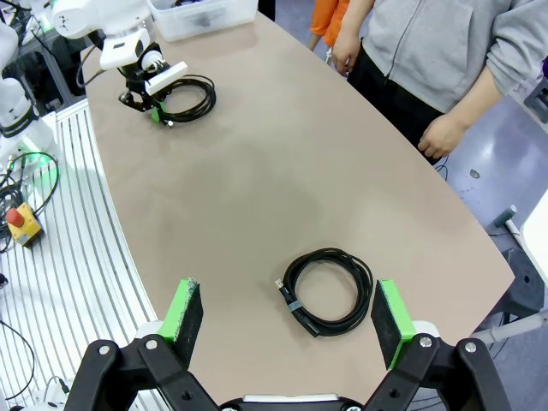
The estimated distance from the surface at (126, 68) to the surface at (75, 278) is 46.1 cm.
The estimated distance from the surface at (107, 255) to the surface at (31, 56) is 230.1 cm.
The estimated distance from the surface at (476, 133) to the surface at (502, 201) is 61.7 cm.
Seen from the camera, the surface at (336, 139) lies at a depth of 60.9 cm.
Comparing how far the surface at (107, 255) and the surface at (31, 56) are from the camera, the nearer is the surface at (107, 255).
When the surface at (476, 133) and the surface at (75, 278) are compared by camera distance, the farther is the surface at (476, 133).
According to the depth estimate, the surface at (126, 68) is 42.1 cm from the camera.
